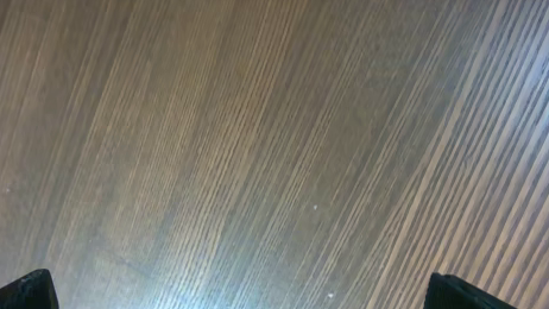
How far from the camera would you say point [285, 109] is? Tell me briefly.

Point [285, 109] is at a depth of 28.9 centimeters.

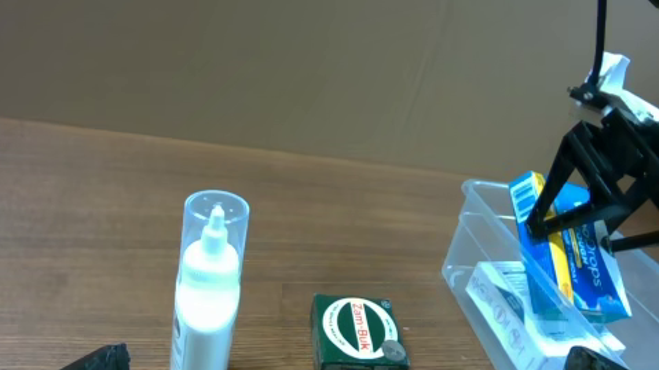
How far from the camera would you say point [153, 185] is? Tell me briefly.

Point [153, 185] is at a depth of 47.6 centimeters.

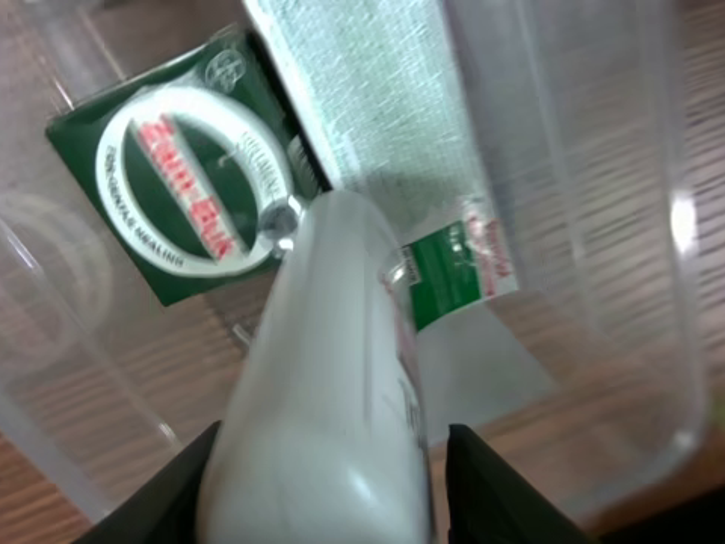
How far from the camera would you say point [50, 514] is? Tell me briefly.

Point [50, 514] is at a depth of 21.6 centimeters.

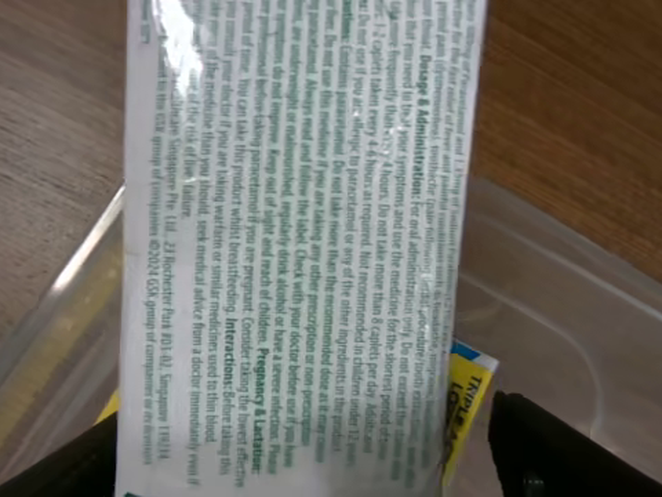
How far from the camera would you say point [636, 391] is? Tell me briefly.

Point [636, 391] is at a depth of 19.3 centimeters.

